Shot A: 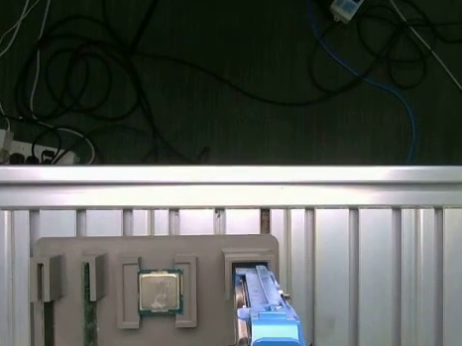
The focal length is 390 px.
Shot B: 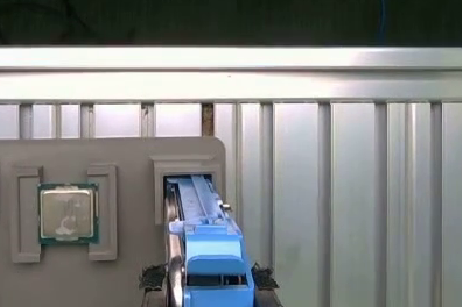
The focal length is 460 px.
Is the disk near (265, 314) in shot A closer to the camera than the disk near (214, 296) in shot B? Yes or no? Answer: no
